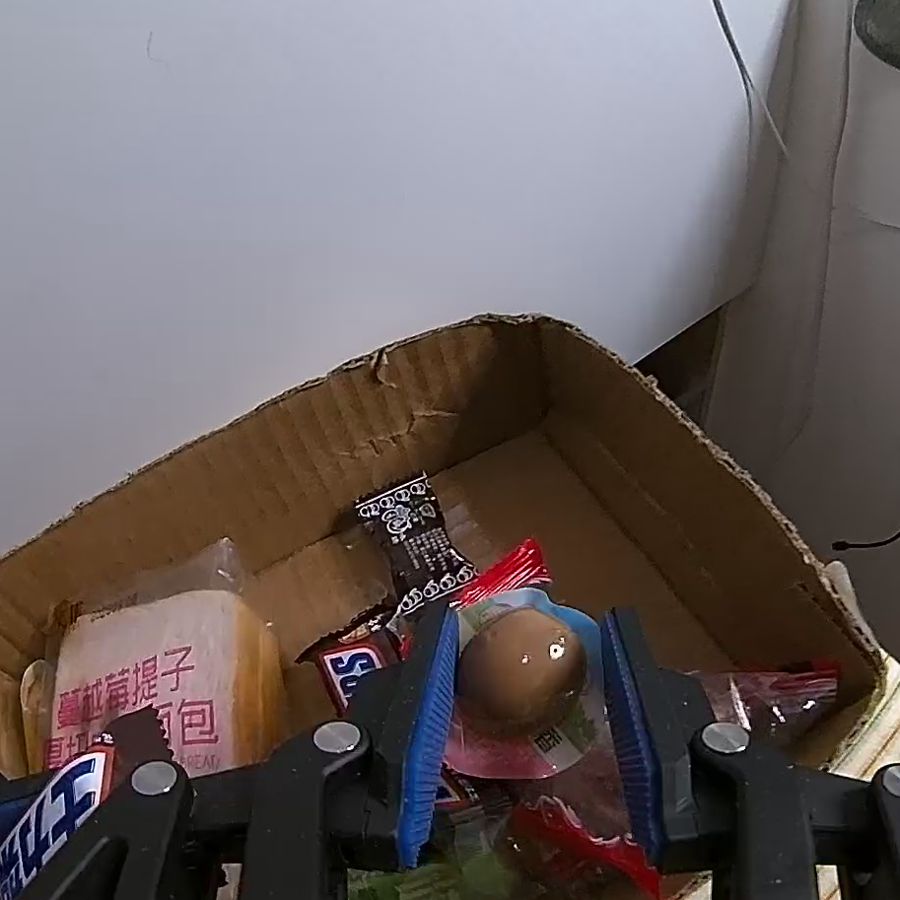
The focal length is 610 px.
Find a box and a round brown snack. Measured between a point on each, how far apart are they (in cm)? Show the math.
Box: pixel (537, 436), depth ~ 23.8 cm
Round brown snack: pixel (520, 671), depth ~ 10.8 cm
Gap in the image plane ~ 5.1 cm
Depth gap = 23.8 - 10.8 = 13.0 cm
Distance = sqrt(gap in the image plane**2 + depth gap**2) = sqrt(5.1**2 + 13.0**2) = 14.0 cm
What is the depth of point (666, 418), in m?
0.167
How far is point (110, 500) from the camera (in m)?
0.165
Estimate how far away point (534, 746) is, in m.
0.113
